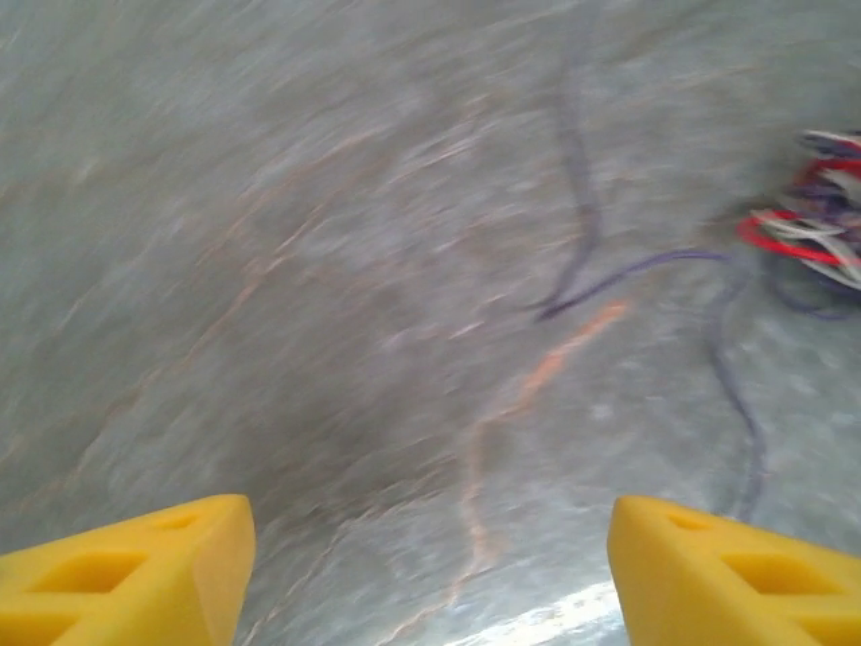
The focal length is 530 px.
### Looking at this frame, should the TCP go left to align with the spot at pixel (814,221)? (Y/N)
N

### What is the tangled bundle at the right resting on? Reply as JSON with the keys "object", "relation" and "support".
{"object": "tangled bundle of strings or wires", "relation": "on", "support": "grey veined surface"}

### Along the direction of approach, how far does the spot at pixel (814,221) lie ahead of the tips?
To be level with the spot at pixel (814,221), the gripper must still advance 13.5cm.

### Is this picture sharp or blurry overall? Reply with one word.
Blurry

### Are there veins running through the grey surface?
Yes, orange and whitish veins run across it.

